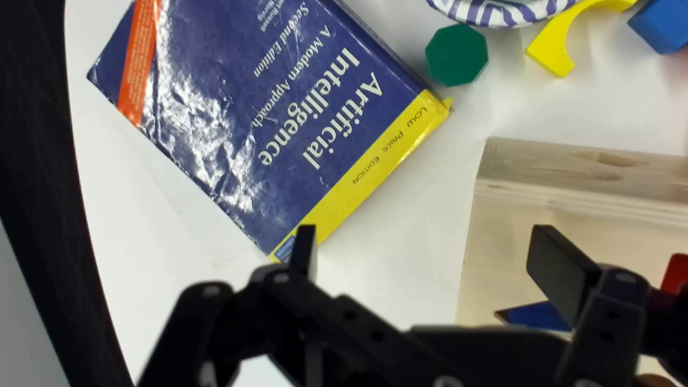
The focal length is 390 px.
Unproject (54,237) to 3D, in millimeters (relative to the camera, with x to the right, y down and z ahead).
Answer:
(-1364, 196, 1841)

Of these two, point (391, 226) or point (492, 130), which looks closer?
point (492, 130)

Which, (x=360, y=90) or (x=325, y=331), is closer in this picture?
(x=325, y=331)

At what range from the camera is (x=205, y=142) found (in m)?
0.331

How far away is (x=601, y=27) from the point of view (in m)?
0.252

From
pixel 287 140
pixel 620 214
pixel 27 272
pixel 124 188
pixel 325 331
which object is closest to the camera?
pixel 325 331

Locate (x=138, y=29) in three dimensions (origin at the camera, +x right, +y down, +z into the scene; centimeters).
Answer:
(-16.7, -13.3, 31.6)

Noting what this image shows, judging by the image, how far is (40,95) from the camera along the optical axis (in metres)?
1.636

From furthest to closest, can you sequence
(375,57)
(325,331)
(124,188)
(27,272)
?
(27,272), (124,188), (375,57), (325,331)

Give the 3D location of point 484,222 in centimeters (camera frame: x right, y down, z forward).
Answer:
(6.4, 1.3, 18.2)

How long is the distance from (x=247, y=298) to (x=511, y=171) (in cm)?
13.8

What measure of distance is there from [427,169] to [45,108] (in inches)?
74.97

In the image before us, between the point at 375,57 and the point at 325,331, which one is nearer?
the point at 325,331

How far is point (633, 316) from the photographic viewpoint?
91 millimetres

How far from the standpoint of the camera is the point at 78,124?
1.473 feet

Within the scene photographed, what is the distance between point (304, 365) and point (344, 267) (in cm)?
26.3

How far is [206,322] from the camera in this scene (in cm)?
9.5

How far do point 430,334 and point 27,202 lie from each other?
2.316 metres

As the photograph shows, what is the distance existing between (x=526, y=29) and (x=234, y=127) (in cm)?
22.6

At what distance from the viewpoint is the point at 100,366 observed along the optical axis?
1986 millimetres

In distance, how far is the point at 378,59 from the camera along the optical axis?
0.268 meters

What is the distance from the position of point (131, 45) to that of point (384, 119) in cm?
21.6

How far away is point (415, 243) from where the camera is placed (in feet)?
1.092
